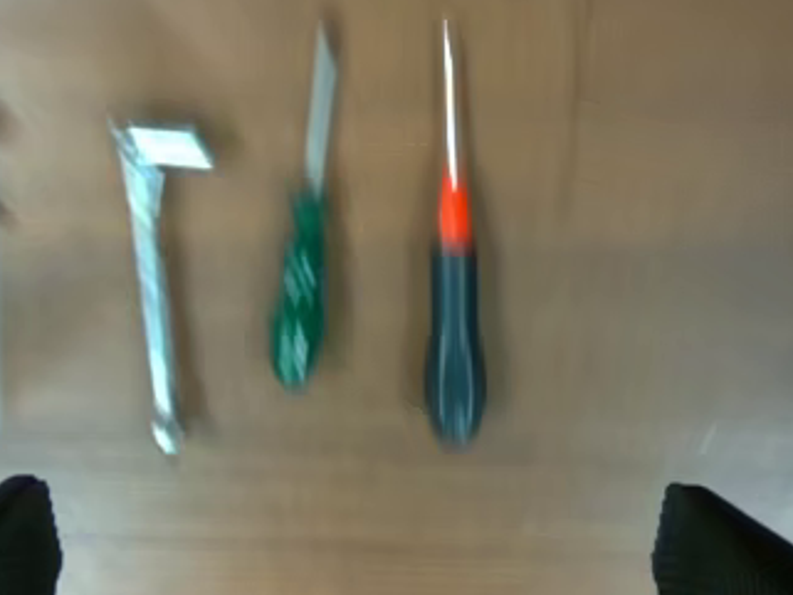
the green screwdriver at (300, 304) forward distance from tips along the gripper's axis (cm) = 17.7
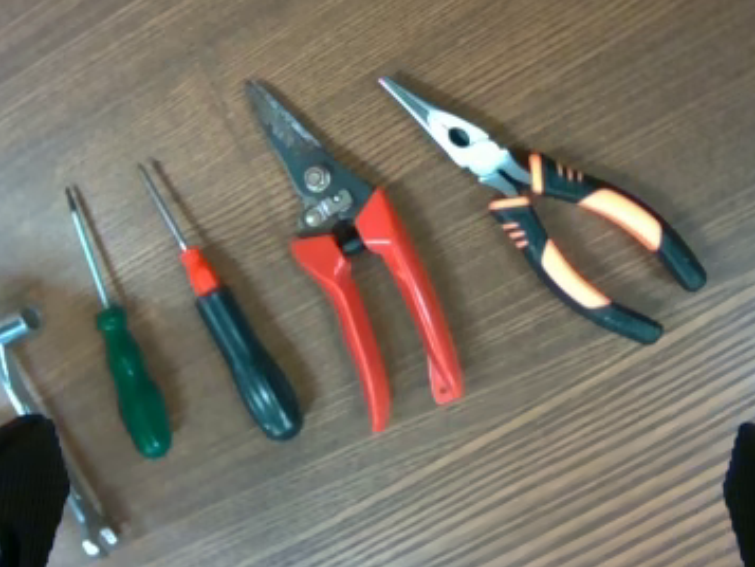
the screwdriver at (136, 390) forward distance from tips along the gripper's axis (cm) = 18.1
